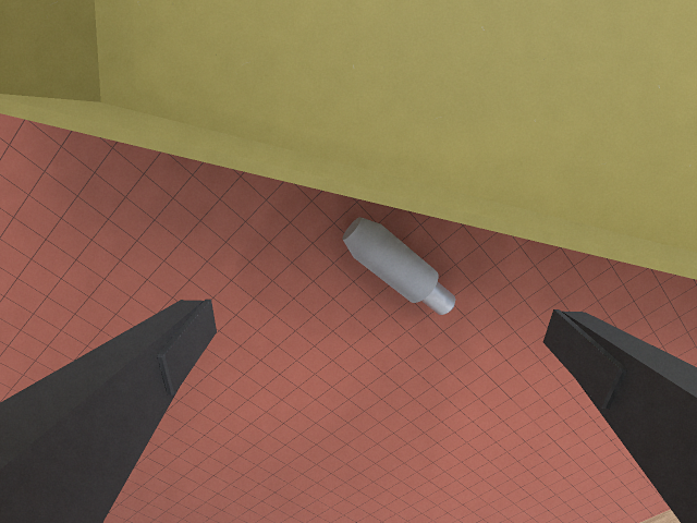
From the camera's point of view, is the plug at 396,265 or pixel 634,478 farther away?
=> That's pixel 634,478.
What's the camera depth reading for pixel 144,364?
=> Roughly 66 millimeters.
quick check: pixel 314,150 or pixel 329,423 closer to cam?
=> I'd say pixel 314,150.
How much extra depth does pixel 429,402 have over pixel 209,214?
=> 41 millimeters, approximately.
